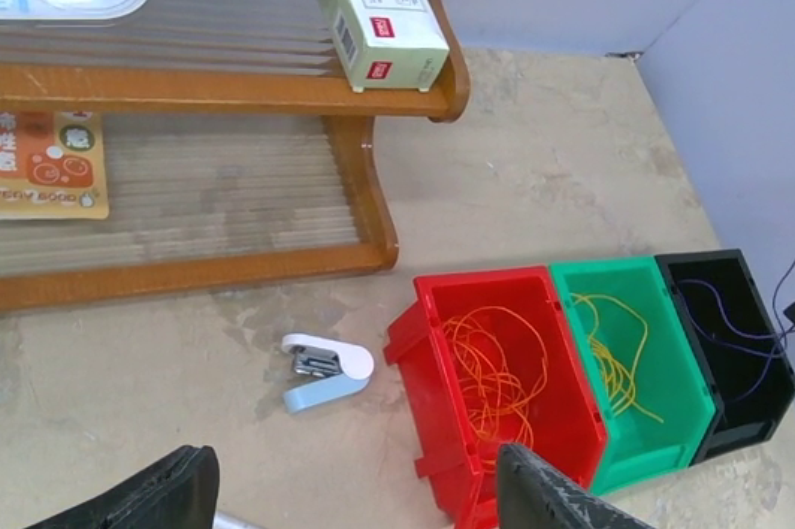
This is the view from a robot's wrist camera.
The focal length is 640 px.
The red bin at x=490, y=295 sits 48.1 centimetres from the camera.
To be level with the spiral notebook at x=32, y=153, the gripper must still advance 29.5 centimetres.
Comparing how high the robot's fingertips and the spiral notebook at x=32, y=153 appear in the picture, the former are lower.
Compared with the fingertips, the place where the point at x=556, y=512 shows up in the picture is lower.
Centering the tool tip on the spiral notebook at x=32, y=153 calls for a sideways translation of 22.5 centimetres to the left.
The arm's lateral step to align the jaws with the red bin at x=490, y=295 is 8.5 centimetres to the right.
